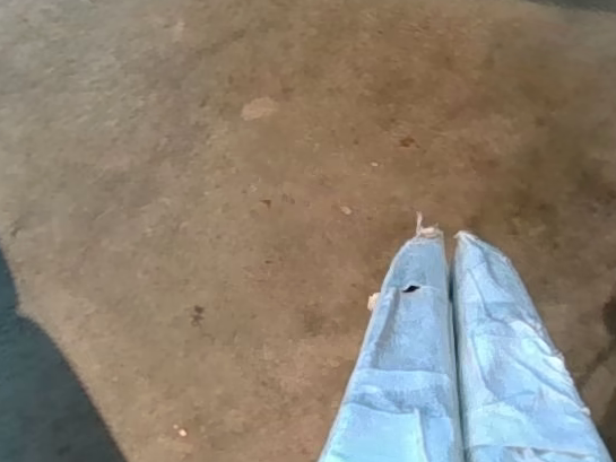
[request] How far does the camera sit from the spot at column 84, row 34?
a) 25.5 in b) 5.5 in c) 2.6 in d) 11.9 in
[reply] a) 25.5 in
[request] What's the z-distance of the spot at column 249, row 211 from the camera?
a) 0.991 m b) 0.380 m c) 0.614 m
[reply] c) 0.614 m
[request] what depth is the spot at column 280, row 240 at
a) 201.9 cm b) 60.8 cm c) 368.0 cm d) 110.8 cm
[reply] b) 60.8 cm
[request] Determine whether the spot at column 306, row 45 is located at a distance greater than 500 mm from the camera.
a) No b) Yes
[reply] b) Yes
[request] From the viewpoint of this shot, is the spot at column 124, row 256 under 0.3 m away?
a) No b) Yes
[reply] a) No
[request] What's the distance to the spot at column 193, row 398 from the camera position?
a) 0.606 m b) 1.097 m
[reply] a) 0.606 m
